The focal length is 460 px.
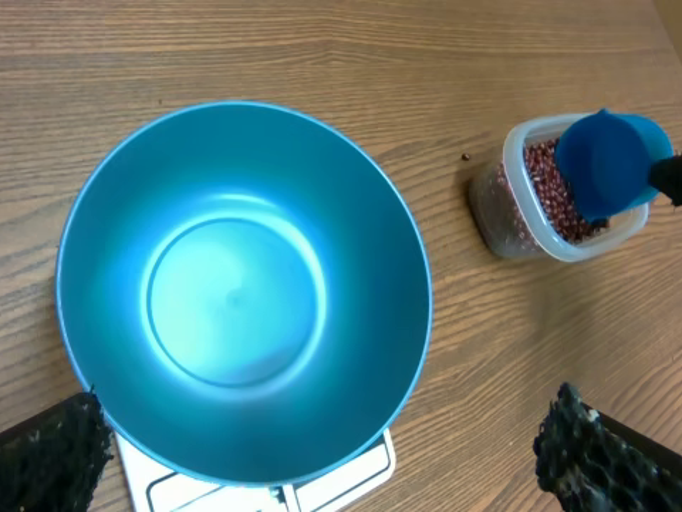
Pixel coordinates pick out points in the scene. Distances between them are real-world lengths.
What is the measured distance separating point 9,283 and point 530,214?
1.109 feet

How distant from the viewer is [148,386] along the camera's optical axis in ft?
0.69

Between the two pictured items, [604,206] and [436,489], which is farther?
[604,206]

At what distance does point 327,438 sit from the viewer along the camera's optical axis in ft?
0.69

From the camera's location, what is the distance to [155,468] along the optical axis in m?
0.23

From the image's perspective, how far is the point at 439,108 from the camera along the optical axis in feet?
1.42

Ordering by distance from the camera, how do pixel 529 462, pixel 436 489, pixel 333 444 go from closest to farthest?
1. pixel 333 444
2. pixel 436 489
3. pixel 529 462

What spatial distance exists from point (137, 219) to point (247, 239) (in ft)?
0.21

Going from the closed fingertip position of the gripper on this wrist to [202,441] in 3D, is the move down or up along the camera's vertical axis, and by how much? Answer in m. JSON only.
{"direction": "down", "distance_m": 0.045}

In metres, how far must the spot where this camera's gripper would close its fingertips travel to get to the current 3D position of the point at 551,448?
0.05

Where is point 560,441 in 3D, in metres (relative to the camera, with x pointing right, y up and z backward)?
(0.045, -0.038, -0.095)

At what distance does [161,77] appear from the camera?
0.31 metres

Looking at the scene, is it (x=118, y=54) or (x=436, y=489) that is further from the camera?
(x=436, y=489)

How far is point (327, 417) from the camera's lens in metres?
0.23

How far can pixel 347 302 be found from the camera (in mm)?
271

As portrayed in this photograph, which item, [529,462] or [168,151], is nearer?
[168,151]

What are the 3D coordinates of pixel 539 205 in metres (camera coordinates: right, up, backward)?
(0.148, 0.038, -0.346)

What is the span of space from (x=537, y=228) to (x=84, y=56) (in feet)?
1.09

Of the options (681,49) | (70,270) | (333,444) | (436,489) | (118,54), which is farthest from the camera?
(681,49)

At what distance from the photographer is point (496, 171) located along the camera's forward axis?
37.5 cm

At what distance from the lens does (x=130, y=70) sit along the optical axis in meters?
0.30

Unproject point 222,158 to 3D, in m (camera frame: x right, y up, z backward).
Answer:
(-0.062, 0.050, -0.238)

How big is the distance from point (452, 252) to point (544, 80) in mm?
277

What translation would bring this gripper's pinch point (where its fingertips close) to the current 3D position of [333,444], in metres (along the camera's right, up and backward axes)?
(-0.001, -0.051, -0.112)

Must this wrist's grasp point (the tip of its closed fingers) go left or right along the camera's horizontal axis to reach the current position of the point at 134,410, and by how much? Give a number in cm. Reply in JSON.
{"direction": "left", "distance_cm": 8.0}

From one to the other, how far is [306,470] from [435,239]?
24.0 cm

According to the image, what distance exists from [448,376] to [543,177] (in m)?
0.18
